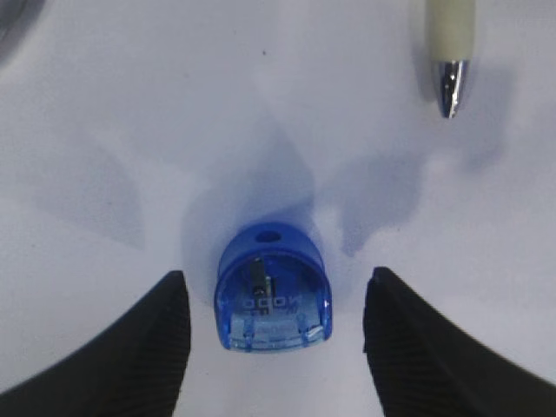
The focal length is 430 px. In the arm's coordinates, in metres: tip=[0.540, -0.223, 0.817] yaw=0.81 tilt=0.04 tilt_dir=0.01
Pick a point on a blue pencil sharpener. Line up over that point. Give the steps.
Blue pencil sharpener: at (272, 290)
Going straight down, the gripper lands at: (274, 273)
Error right in the picture ≈ -0.002 m
Error up in the picture ≈ -0.006 m
Picture right, in the arm's axes = (cos(yaw), sin(yaw)) = (cos(0.81), sin(0.81)) = (0.689, 0.724)
Picture up, in the arm's axes = (-sin(yaw), cos(yaw)) = (-0.724, 0.689)
Move = error right × picture right + error up × picture up = -0.002 × (0.689, 0.724) + (-0.006) × (-0.724, 0.689) = (0.003, -0.006) m
New position = tip + move = (0.540, -0.223) + (0.003, -0.006) = (0.543, -0.229) m
Length of the move = √(0.003² + (-0.006)²) = 0.007 m
Lined up before the move (within 0.02 m)? 0.007 < 0.02, so yes
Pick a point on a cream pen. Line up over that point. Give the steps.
Cream pen: at (451, 52)
Going straight down, the gripper lands at: (274, 273)
Error right in the picture ≈ 0.047 m
Error up in the picture ≈ 0.060 m
Picture right, in the arm's axes = (cos(yaw), sin(yaw)) = (cos(0.81), sin(0.81)) = (0.689, 0.724)
Picture up, in the arm's axes = (-sin(yaw), cos(yaw)) = (-0.724, 0.689)
Move = error right × picture right + error up × picture up = 0.047 × (0.689, 0.724) + 0.060 × (-0.724, 0.689) = (-0.011, 0.075) m
New position = tip + move = (0.540, -0.223) + (-0.011, 0.075) = (0.529, -0.148) m
Length of the move = √((-0.011)² + 0.075²) = 0.076 m
Lined up before the move (within 0.02 m)? 0.076 ≥ 0.02, so no
